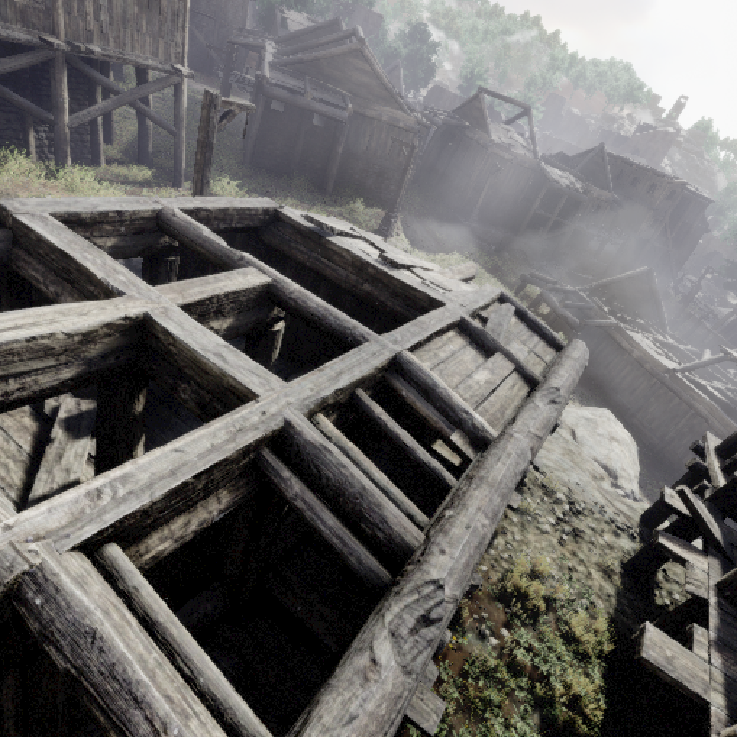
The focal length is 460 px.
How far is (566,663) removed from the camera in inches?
288

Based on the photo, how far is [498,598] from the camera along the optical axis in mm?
7925

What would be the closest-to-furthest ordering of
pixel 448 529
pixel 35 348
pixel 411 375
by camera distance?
1. pixel 448 529
2. pixel 35 348
3. pixel 411 375

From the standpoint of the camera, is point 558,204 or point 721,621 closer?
point 721,621

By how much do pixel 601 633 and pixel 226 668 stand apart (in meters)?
6.34

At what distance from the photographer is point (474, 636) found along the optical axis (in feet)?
23.8

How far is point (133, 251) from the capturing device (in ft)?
25.2

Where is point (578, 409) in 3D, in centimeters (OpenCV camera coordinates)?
(1024, 194, 2178)

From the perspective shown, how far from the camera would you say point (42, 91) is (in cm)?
1729

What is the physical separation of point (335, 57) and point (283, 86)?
10.8 ft

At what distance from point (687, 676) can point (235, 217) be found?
31.6 feet

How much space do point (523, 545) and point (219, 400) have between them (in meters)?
6.98

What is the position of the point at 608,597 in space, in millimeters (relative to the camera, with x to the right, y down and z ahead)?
(4678, 4429, 8661)

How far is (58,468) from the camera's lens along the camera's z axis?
22.3 feet

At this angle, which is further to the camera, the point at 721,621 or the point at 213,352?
the point at 721,621

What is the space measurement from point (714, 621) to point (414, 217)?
32408 millimetres

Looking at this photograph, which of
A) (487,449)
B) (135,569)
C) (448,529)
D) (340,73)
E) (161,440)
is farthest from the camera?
(340,73)

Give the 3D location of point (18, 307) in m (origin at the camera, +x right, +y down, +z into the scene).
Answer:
(-4.84, -0.86, 6.85)

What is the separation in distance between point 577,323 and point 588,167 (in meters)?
25.7

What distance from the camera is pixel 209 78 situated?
1850 inches

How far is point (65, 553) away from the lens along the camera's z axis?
3003mm

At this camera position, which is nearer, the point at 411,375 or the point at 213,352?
the point at 213,352

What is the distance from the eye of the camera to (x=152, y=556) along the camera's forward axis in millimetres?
3684
